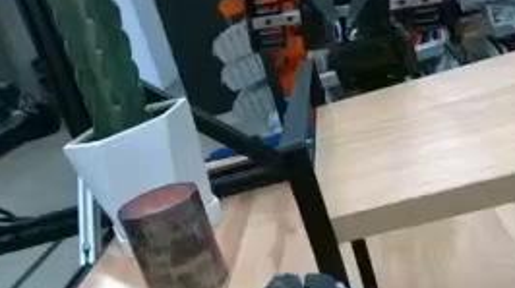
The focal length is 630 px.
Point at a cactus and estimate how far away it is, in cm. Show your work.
Pixel: (84, 10)
Edges: (59, 26), (118, 7)
Span in pixels = sqrt((118 - 59)**2 + (26 - 7)**2) = 62 px
Physical span ~ 6.4 cm
Depth = focal length * physical span / span in pixels = 630 * 6.4 / 62 = 65.0 cm
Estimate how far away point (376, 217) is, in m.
0.25
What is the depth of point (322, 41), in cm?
54.7
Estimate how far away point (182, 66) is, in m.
4.85
